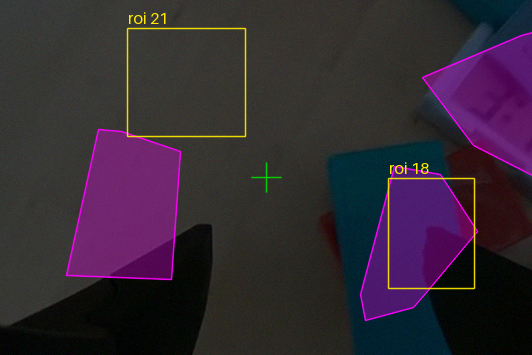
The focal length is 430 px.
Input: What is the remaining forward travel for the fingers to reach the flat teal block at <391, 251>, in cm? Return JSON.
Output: {"answer_cm": 0.9}
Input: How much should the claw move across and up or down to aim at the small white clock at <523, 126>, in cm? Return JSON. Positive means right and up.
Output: {"right_cm": 7.3, "up_cm": 2.0}
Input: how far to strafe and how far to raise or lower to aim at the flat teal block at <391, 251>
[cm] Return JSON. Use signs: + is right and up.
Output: {"right_cm": 2.3, "up_cm": -0.8}
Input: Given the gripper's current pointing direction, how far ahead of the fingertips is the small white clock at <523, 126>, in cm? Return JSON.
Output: {"answer_cm": 4.4}
